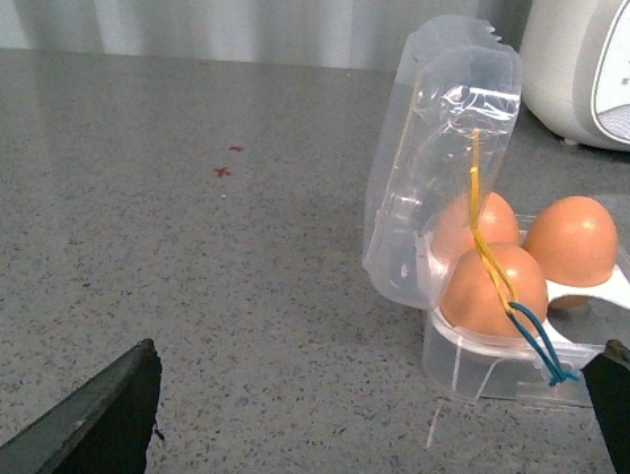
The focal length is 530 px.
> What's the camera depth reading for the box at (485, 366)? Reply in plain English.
About 206 mm.
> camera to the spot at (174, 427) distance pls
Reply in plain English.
The spot at (174, 427) sits about 203 mm away.
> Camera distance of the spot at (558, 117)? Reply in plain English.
Looks like 473 mm.
